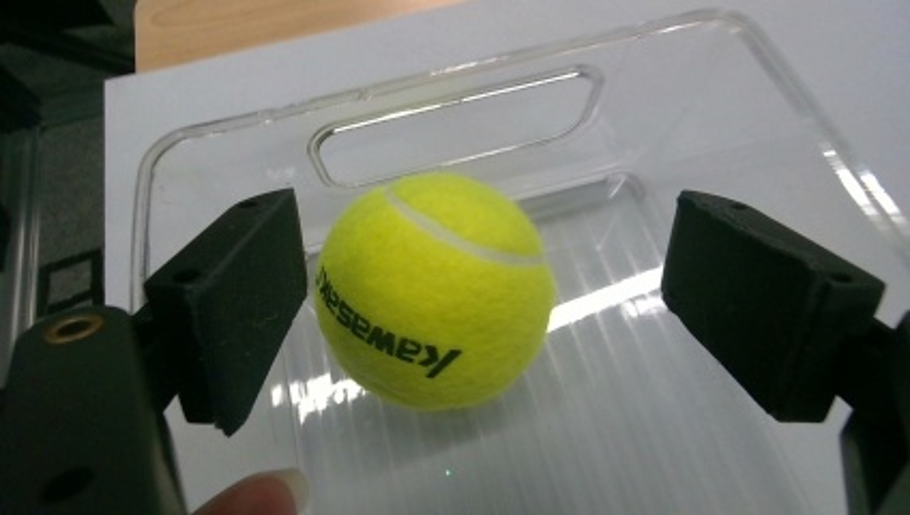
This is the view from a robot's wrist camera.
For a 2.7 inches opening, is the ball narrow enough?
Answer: yes
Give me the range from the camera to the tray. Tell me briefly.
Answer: Depth: 5.9 inches.
